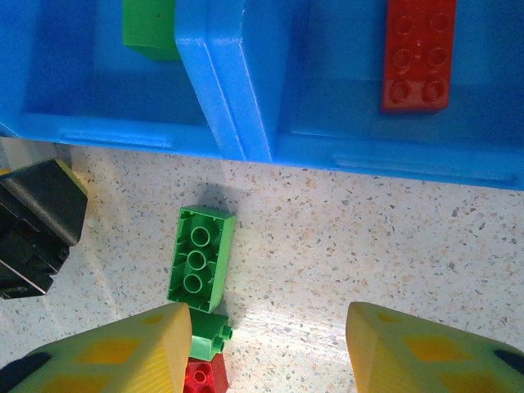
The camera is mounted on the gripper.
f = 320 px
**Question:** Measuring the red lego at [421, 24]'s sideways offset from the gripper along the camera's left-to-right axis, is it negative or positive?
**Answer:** positive

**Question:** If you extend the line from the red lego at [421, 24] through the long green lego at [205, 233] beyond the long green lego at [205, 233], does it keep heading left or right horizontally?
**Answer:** left

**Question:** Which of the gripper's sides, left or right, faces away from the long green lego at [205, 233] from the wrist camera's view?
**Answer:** right

